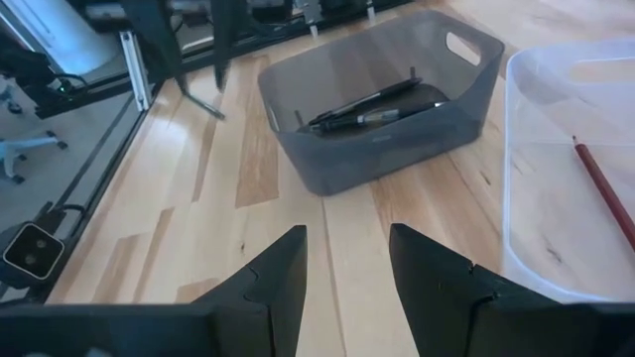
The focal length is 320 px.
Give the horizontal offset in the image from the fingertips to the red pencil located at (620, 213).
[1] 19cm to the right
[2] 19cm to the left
1
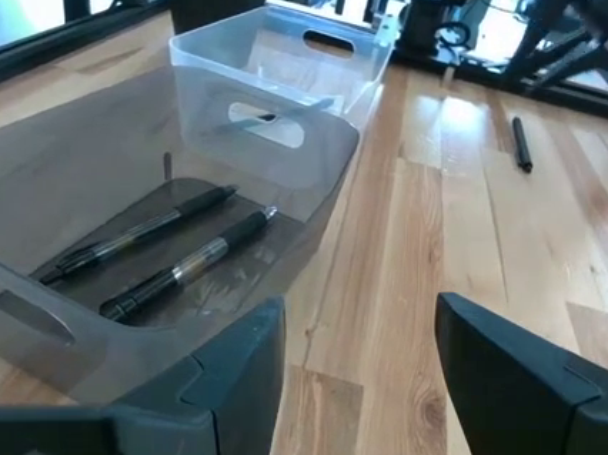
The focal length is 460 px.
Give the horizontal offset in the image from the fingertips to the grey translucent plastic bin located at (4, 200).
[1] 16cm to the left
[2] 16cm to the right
1
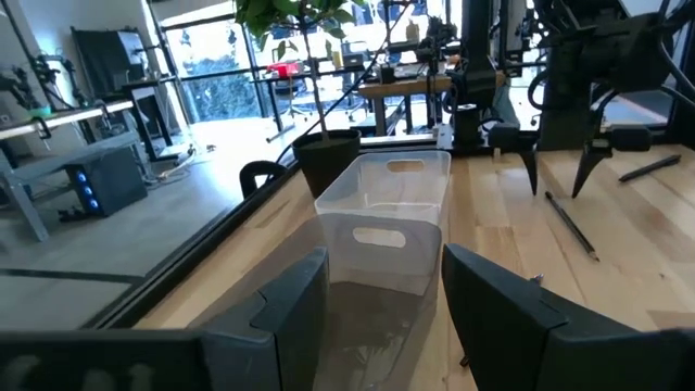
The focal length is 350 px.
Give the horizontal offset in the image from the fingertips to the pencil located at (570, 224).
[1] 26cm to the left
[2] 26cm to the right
2
